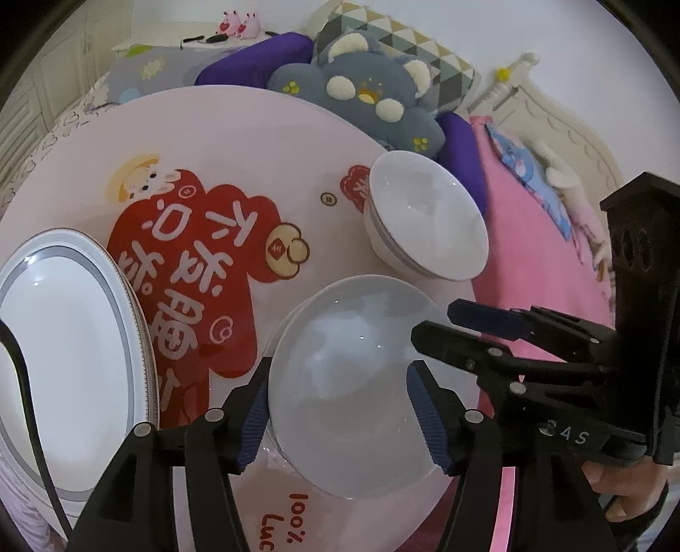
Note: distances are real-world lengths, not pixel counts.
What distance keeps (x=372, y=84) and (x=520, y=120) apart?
1040 millimetres

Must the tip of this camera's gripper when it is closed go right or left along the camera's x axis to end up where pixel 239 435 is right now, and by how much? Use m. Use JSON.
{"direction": "left", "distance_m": 0.031}

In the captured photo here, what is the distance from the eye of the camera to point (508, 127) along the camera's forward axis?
1.151 m

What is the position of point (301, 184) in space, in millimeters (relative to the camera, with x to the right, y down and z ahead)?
(-40, -112, 250)

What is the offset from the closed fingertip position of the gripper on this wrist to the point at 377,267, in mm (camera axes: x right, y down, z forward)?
(33, -63, 123)

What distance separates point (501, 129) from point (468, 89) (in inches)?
13.06

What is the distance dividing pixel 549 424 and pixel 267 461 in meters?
0.177

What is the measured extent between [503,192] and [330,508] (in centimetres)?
117.4

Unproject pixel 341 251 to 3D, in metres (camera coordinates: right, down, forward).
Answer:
(-0.001, -0.041, 0.242)

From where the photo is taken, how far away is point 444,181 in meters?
0.252

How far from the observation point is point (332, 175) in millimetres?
268

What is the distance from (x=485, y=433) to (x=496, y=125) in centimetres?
173.4

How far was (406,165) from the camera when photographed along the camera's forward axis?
238 millimetres

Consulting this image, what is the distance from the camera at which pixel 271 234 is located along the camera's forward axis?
8.73 inches

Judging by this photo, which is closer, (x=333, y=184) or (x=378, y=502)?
(x=378, y=502)

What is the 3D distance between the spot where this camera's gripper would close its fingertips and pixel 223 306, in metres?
0.109

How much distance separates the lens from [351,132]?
31.2cm

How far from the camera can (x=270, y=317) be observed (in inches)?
7.87

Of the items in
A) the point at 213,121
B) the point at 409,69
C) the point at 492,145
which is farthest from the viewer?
the point at 492,145

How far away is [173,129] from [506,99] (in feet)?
5.540

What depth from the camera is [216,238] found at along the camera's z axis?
0.659 feet

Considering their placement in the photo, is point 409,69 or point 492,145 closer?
point 409,69

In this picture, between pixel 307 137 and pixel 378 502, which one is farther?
pixel 307 137

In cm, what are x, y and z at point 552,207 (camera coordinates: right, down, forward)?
(116.5, -49.7, 109.5)

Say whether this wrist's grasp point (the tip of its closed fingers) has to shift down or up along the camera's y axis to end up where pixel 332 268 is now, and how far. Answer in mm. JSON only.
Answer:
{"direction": "up", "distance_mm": 59}

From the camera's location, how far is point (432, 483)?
0.202m

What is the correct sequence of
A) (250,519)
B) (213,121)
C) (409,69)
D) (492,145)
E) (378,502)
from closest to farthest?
(250,519)
(378,502)
(213,121)
(409,69)
(492,145)
